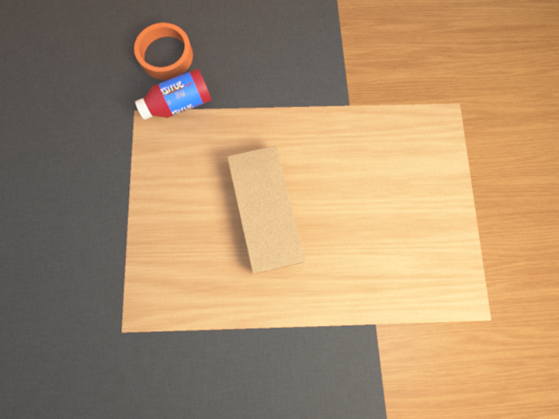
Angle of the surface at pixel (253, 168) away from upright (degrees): 90
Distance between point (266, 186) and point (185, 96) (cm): 19
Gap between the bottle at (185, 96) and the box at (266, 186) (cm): 11
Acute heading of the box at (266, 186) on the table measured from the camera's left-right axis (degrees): 77
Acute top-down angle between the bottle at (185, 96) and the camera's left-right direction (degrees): 25
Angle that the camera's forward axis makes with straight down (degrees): 12
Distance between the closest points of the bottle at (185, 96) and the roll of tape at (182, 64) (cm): 2
